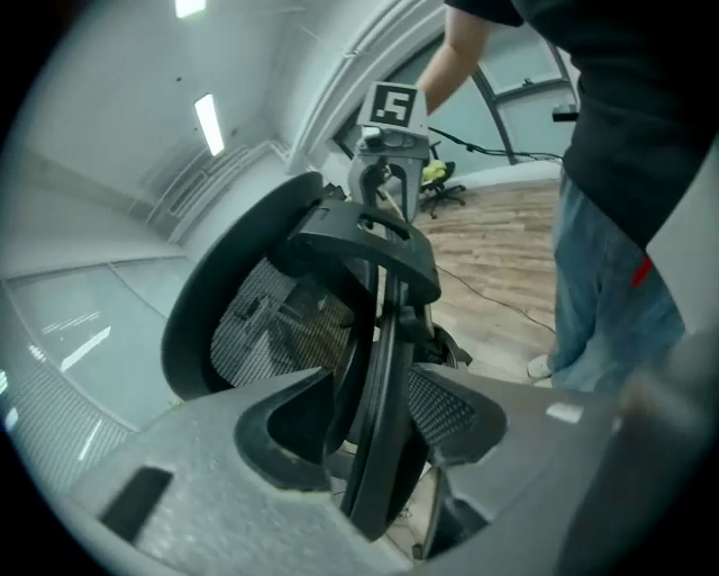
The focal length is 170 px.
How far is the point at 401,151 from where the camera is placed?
0.189 meters

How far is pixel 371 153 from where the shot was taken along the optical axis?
20.0 cm

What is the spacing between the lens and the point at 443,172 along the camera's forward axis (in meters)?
1.585

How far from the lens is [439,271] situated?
1.491 m

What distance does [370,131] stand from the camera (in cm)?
16.9

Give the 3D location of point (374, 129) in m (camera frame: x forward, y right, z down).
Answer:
(0.168, 0.015, -0.197)

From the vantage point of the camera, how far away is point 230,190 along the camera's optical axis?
260.5cm

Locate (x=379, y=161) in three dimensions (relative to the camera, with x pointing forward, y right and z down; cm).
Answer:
(20.4, 2.3, -17.4)

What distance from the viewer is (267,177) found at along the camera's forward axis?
295.5 cm

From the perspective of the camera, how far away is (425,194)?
2.463 m

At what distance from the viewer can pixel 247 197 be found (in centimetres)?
282.0
